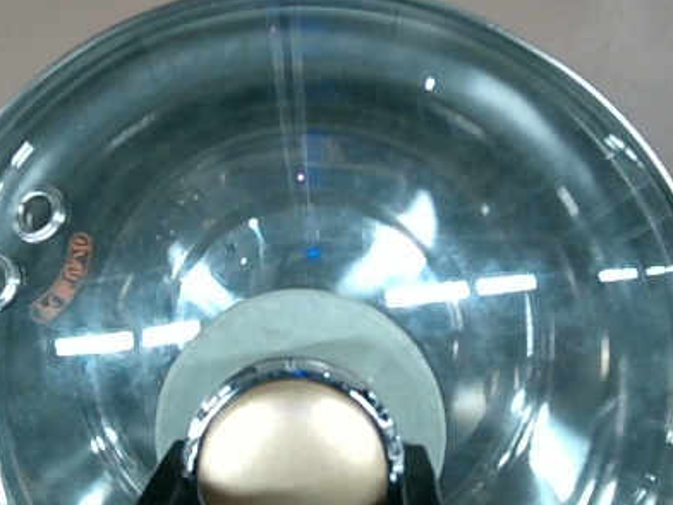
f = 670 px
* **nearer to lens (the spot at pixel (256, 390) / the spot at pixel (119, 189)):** the spot at pixel (256, 390)
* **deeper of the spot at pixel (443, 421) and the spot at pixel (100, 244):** the spot at pixel (100, 244)
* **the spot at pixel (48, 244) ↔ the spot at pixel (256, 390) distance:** 0.102 metres
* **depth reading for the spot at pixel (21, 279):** 0.204 metres
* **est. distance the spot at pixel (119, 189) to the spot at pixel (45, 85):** 0.037 metres
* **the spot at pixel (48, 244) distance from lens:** 0.205 metres
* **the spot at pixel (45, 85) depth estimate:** 0.190 metres
